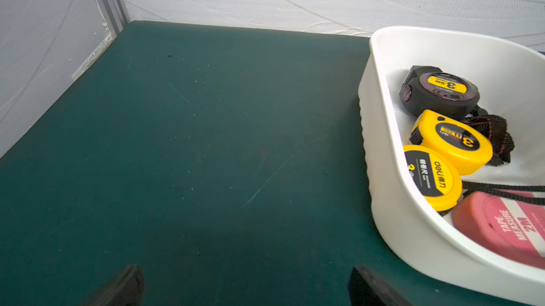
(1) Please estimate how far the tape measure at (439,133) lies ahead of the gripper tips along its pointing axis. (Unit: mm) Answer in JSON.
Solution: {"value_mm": 124}
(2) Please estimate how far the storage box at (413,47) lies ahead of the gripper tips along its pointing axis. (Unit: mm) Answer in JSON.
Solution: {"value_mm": 213}
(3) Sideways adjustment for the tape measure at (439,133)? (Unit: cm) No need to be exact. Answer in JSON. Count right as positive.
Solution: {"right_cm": 18}
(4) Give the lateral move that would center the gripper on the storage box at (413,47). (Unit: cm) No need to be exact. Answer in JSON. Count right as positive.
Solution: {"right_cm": 19}
